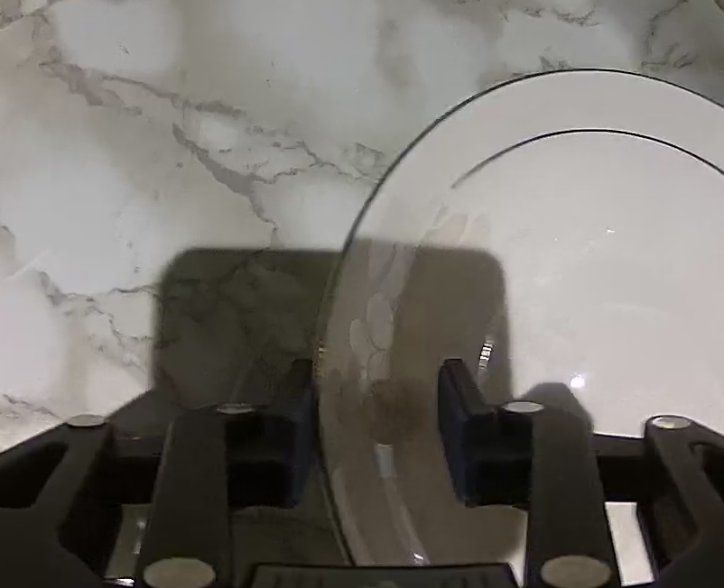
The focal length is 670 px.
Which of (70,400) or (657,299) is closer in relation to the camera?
(70,400)

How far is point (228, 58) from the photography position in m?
0.211

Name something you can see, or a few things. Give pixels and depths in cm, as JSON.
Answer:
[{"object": "large white plate", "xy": [638, 262], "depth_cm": 19.8}]

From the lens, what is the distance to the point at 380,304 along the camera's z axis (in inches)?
6.47

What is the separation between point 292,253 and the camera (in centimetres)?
19.6

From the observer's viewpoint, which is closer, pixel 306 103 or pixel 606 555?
pixel 606 555

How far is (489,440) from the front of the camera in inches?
4.24

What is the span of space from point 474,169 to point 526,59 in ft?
0.282

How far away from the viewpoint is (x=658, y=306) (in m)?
0.198

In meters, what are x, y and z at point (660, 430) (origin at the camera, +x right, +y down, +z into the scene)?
(0.046, 0.022, 0.097)

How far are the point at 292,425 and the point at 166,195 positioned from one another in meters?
0.106

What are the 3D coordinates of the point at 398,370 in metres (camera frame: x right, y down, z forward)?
(0.009, 0.019, 0.165)

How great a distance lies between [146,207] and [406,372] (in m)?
0.089

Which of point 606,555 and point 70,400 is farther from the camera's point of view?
point 70,400

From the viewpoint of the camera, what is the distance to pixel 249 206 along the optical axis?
197mm

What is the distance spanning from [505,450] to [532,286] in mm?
91

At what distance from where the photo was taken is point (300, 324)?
19.0 centimetres

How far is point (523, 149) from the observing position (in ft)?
0.606
